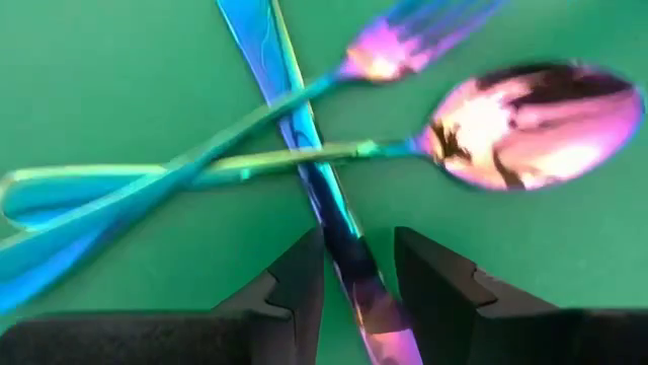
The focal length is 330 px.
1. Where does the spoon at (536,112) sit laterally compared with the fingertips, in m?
right: 0.055 m
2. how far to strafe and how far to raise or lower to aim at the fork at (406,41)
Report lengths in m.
right: 0.017 m, up: 0.062 m
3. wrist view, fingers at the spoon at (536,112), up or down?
up
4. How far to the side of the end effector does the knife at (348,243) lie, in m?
left: 0.003 m
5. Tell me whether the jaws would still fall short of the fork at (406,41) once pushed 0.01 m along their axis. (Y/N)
Y
